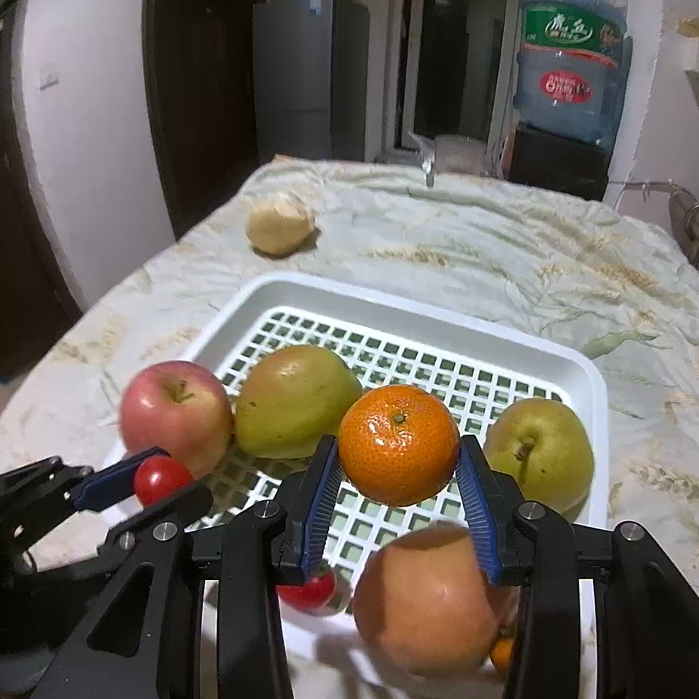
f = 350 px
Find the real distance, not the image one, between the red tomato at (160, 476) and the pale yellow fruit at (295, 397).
8.3 cm
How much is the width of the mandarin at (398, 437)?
4.0 cm
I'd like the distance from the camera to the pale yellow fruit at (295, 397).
17.8 cm
